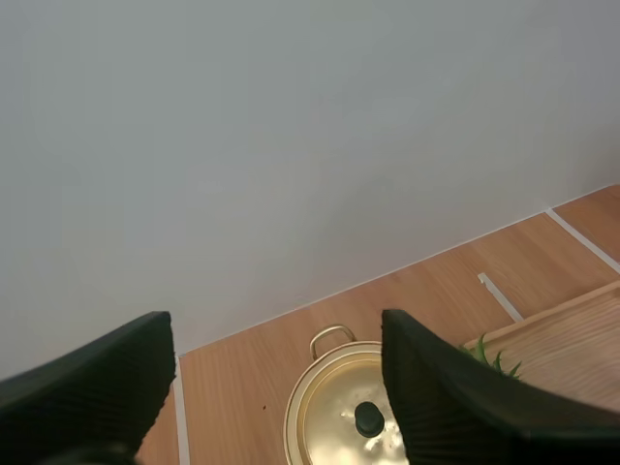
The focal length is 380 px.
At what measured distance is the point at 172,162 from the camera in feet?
1.06

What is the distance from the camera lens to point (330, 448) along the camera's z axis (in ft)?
1.17

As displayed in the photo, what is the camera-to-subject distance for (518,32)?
1.143 ft

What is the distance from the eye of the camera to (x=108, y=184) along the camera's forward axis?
316 millimetres

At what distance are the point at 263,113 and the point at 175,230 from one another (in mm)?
148

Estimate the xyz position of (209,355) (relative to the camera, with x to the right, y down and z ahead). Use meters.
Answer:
(-0.150, 0.173, 0.527)

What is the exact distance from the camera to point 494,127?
426 mm

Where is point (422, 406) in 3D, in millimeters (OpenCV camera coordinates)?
(23, 38, 82)

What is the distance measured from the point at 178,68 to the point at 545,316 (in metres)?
0.48

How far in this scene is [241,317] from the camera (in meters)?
0.52

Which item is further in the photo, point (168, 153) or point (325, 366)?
point (325, 366)

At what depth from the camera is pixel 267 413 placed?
1.506ft

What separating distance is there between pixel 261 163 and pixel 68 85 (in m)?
0.16

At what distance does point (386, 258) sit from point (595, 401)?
283 mm

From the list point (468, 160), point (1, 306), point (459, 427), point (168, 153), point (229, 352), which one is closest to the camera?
point (459, 427)

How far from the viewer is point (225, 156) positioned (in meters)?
0.34

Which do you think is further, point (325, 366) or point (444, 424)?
point (325, 366)

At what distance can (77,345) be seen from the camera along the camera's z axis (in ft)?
1.47

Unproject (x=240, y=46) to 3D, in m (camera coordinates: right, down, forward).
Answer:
(-0.056, -0.136, 0.276)

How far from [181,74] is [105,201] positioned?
13.3cm

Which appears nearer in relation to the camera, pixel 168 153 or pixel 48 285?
pixel 168 153

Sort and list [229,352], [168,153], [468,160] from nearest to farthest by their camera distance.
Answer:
[168,153] < [468,160] < [229,352]

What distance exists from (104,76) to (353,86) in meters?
0.19
